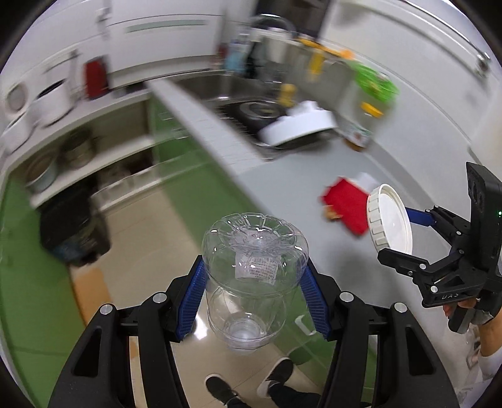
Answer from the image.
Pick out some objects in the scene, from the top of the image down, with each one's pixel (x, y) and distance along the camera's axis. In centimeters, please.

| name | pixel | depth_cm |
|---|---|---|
| green plastic bag | [376, 84] | 40.6 |
| metal pot | [264, 111] | 60.6 |
| white dish | [286, 128] | 44.5 |
| red cloth | [349, 201] | 37.4 |

